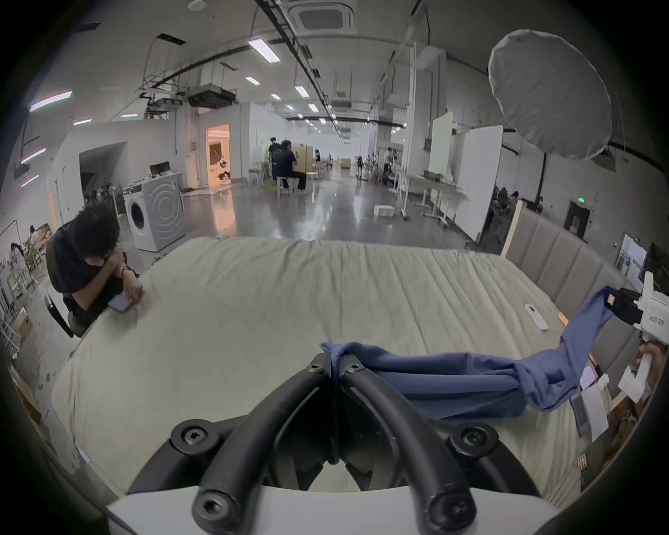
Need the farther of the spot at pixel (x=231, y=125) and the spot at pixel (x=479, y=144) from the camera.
I'd go with the spot at pixel (x=231, y=125).
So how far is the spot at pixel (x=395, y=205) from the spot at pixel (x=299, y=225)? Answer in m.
Estimated: 2.4 meters.
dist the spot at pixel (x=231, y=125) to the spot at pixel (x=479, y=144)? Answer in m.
7.0 meters or so.
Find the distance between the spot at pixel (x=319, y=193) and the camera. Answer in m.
I'd estimate 4.5 meters.
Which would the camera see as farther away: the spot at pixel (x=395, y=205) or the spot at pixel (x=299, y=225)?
That's the spot at pixel (x=395, y=205).
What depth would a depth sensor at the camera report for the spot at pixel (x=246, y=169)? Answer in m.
Estimated at 5.8 meters.
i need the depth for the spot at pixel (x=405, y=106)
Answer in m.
Its depth is about 5.2 meters.
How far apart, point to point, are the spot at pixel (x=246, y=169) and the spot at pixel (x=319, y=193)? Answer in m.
Around 3.3 meters, point to point.
